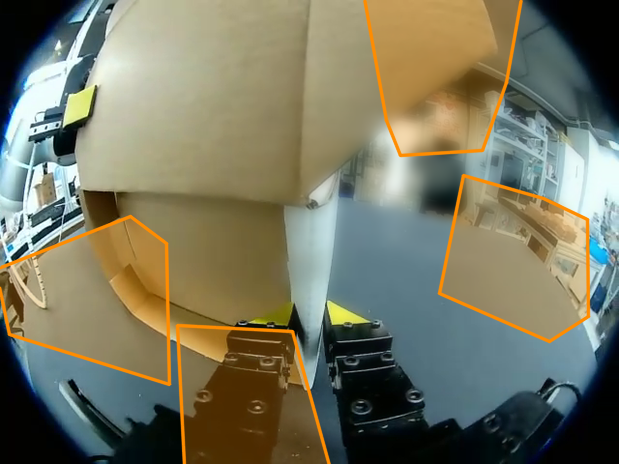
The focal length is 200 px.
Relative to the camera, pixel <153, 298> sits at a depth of 6.5 inches.
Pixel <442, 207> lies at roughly 54.7 inches from the camera.
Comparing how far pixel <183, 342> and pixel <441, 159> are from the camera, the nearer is pixel <183, 342>.
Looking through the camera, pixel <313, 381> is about 4.4 inches away.
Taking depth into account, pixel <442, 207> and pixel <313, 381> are 66.1 inches apart.
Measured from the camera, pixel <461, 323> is 6.0 inches away.
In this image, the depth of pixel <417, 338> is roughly 5.7 inches.
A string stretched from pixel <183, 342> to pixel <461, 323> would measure 10.5 inches.
